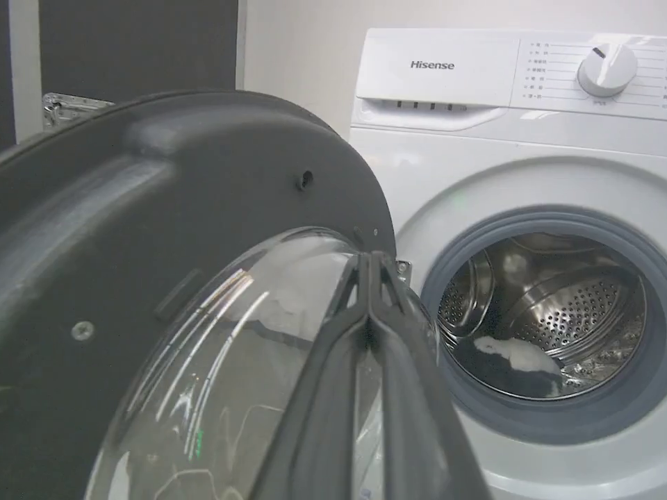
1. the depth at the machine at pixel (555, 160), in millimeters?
375 millimeters
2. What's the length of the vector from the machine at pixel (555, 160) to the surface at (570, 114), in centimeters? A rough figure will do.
5 centimeters
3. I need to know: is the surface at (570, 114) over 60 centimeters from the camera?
nope
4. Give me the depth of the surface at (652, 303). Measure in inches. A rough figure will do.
15 inches
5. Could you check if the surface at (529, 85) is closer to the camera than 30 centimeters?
nope
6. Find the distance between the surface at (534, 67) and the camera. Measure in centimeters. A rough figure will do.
37 centimeters
